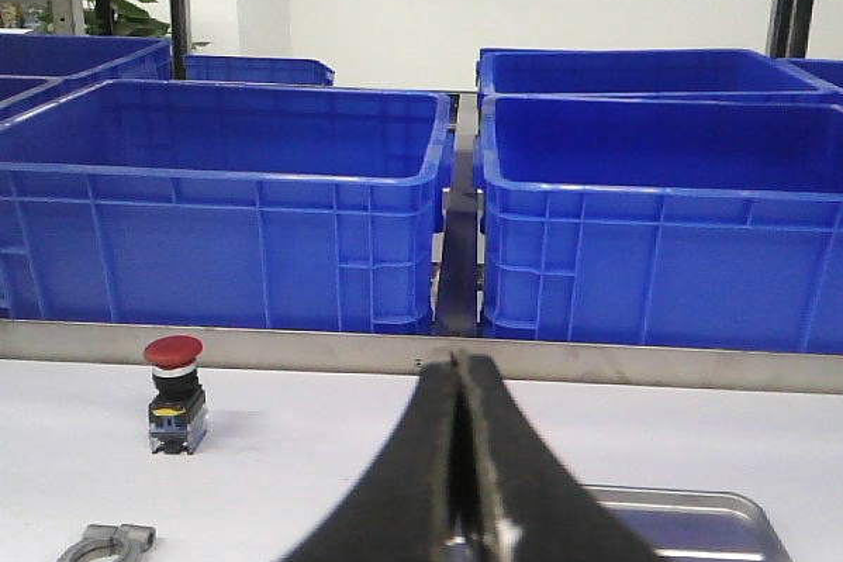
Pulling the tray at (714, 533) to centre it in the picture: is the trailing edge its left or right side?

right

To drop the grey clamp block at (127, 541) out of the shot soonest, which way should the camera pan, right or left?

right

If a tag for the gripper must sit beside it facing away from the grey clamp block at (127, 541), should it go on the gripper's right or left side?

right

